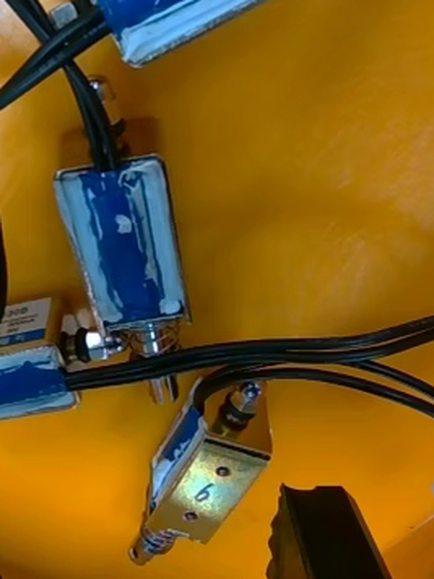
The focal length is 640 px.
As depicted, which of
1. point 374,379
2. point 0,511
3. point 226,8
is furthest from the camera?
point 0,511

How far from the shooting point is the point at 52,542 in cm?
16.0

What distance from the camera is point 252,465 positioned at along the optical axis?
11.9 cm

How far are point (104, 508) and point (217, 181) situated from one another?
8.9cm

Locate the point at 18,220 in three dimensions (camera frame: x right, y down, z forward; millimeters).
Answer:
(-33, -11, 103)

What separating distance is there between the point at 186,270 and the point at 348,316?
0.03 m

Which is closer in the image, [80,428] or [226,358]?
[226,358]

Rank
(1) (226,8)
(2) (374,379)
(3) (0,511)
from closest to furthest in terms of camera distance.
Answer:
(1) (226,8), (2) (374,379), (3) (0,511)

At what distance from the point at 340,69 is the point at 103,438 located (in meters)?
0.09

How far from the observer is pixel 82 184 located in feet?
0.27

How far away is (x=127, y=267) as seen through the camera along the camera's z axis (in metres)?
0.09

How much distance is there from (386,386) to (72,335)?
5.9cm

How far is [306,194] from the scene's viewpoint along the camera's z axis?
103 mm

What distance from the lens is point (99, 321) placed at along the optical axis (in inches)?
3.89

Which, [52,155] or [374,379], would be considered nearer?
[52,155]

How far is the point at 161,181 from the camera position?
3.37 inches

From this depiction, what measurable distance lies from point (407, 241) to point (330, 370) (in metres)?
0.03

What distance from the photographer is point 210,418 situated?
0.388ft

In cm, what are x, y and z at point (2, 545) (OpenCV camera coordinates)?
(-5.3, 6.3, 16.1)

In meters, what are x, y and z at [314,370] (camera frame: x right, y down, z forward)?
(0.017, 0.014, 0.121)

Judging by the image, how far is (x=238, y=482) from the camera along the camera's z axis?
12.2 cm

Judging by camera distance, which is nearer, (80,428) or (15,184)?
(15,184)

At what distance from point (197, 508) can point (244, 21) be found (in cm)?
8.8
